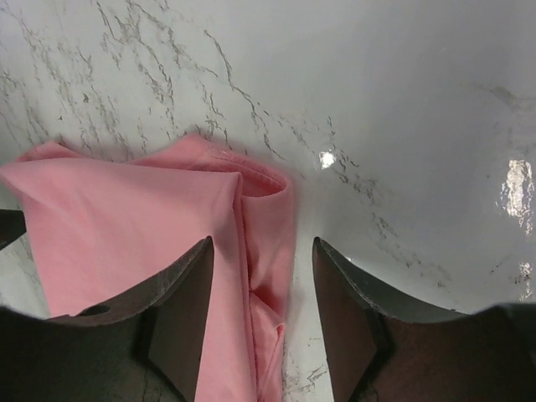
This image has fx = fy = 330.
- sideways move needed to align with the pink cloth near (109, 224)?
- Roughly 3.8 inches to the left.
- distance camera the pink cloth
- Roughly 8.0 inches.
